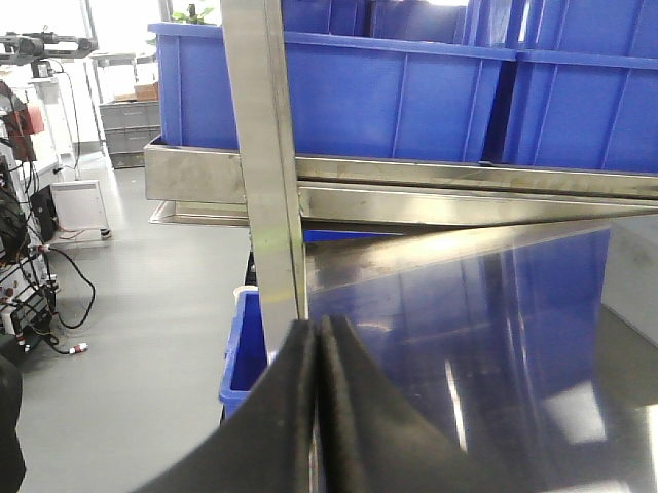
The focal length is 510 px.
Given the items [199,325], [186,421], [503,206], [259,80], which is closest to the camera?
[259,80]

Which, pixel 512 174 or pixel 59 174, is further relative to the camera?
pixel 59 174

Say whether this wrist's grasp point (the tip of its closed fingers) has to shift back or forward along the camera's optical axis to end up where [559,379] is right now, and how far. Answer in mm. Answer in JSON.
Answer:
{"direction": "forward", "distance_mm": 236}

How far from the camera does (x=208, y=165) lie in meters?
0.65

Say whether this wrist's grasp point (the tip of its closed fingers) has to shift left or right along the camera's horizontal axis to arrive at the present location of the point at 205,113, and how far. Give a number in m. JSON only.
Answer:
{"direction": "left", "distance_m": 0.152}

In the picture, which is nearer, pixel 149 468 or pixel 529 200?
pixel 529 200

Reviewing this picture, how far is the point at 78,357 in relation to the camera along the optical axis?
5.878ft

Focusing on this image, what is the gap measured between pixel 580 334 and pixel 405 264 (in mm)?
189

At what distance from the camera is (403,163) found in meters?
0.66

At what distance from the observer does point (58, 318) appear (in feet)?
6.55

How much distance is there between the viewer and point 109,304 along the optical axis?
6.979 ft

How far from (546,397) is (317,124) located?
0.46 meters

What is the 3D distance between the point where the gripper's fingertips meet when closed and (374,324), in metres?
0.33

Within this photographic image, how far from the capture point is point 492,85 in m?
0.68

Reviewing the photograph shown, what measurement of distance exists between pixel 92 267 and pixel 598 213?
2344 millimetres

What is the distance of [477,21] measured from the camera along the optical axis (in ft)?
2.93

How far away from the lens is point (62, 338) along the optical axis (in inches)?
75.31

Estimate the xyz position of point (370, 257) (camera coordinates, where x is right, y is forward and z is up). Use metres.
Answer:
(0.060, 0.580, -0.038)

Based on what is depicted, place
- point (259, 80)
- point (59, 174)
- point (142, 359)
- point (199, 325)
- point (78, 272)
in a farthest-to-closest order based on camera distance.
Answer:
point (59, 174), point (78, 272), point (199, 325), point (142, 359), point (259, 80)

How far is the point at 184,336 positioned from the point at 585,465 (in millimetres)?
1738

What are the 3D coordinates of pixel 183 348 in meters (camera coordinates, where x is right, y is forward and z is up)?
(-0.475, 1.803, -0.440)

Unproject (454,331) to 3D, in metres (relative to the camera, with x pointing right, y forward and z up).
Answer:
(0.113, 0.420, -0.088)

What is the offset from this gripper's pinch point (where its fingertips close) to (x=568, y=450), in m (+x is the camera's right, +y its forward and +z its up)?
(0.144, 0.174, -0.100)

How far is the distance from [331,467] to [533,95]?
70.0 centimetres

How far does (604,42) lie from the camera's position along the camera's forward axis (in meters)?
0.67

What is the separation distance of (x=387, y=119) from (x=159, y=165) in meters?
0.31

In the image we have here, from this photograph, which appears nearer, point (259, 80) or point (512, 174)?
point (259, 80)
